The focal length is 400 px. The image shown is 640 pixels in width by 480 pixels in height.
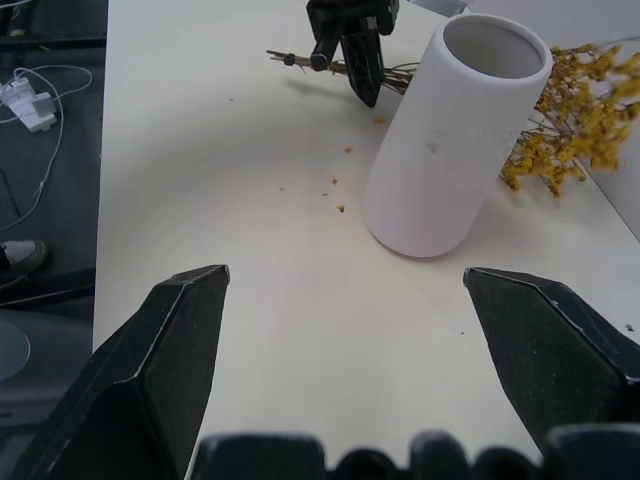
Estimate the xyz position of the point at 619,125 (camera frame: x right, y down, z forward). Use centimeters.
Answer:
(22.3, -8.4, 28.7)

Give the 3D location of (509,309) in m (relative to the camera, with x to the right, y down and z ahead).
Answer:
(0.041, 0.015, 0.084)

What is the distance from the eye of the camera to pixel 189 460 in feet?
0.231

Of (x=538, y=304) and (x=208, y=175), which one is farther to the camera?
(x=208, y=175)

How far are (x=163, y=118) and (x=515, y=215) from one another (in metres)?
0.311

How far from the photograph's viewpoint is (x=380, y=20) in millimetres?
299

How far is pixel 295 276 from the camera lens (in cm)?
27.5

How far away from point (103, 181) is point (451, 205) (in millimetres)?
251

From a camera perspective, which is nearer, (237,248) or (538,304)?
(538,304)

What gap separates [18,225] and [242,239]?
42.21 inches

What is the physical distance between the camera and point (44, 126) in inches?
48.01

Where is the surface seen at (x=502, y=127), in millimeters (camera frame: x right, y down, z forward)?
(97, -58, 204)

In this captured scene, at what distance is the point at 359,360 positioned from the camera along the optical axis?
0.818 ft

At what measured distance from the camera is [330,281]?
27.6cm

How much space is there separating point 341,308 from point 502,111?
15.1 cm

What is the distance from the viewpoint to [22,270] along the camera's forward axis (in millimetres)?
949

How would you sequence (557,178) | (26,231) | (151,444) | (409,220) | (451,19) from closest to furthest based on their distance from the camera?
(151,444), (451,19), (409,220), (557,178), (26,231)

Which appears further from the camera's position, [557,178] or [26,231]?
[26,231]

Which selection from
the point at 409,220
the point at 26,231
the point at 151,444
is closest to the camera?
the point at 151,444

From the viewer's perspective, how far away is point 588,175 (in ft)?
1.208

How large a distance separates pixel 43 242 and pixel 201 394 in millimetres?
1174

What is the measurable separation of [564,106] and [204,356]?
33.4cm

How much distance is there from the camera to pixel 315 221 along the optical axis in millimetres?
301
